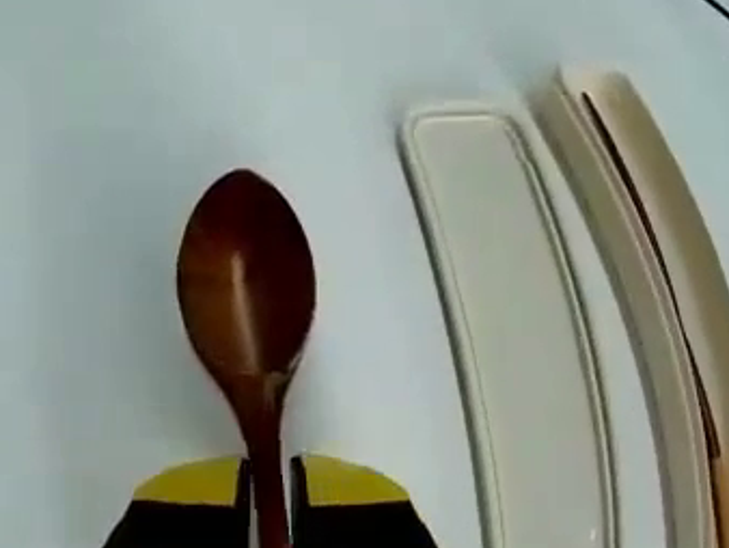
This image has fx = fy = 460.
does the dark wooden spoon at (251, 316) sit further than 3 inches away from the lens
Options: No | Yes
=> Yes
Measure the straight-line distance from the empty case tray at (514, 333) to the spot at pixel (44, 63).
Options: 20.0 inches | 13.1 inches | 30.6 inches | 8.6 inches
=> 8.6 inches
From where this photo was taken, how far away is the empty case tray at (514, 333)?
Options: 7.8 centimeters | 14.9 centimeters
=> 14.9 centimeters
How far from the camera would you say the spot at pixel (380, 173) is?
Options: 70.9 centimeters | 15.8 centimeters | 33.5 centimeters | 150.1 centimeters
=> 15.8 centimeters
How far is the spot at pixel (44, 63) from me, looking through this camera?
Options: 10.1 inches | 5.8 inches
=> 5.8 inches
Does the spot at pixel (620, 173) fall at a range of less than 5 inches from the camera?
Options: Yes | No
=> No
